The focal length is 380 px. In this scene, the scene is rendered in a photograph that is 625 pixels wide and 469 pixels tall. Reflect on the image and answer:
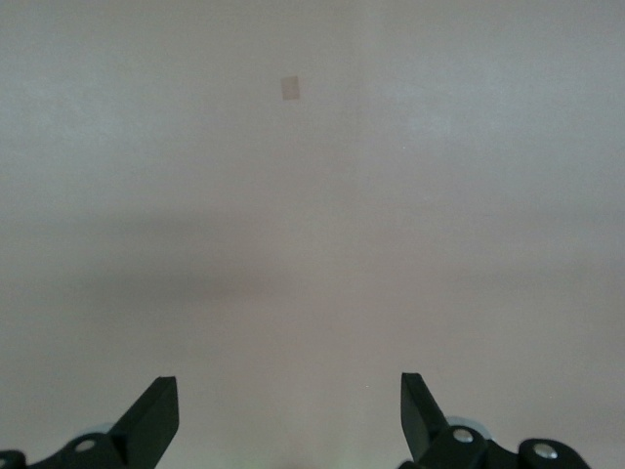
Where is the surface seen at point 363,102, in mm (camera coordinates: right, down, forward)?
(66, -188, 519)

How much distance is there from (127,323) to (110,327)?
0.028 metres

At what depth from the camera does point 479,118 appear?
52.5cm

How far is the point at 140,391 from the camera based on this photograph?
24.38 inches

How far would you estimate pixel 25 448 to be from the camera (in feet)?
2.096

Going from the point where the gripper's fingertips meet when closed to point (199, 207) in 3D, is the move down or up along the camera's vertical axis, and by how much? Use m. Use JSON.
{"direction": "up", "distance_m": 0.108}

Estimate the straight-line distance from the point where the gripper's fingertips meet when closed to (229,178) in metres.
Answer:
0.421

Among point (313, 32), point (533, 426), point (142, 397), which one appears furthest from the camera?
point (533, 426)

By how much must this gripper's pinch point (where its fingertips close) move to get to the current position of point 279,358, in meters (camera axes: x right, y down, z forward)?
(-0.047, 0.130, 0.444)

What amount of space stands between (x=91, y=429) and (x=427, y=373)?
571 mm

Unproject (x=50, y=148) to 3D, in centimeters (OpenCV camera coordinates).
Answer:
(-37.4, -12.8, 52.9)

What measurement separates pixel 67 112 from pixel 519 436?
87.3 centimetres

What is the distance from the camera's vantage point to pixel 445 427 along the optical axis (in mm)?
112

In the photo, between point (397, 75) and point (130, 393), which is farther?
point (130, 393)

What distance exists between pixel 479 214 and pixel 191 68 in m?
0.454

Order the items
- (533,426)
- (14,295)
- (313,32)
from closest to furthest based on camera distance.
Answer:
(313,32)
(14,295)
(533,426)

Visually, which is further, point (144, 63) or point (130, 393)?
point (130, 393)

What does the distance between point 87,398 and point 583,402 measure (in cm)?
82.9

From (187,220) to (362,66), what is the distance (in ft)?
1.077

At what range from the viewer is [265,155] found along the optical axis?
53.5 cm

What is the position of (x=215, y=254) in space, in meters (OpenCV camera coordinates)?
(-0.150, 0.024, 0.567)

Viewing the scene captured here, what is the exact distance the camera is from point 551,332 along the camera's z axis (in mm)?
601

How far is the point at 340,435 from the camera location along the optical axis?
64.3 cm

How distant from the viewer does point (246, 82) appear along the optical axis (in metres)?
0.512

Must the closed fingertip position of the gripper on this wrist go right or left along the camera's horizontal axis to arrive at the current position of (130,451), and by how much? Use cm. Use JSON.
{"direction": "left", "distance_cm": 4.6}

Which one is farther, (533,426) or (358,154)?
(533,426)

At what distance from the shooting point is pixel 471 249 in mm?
569
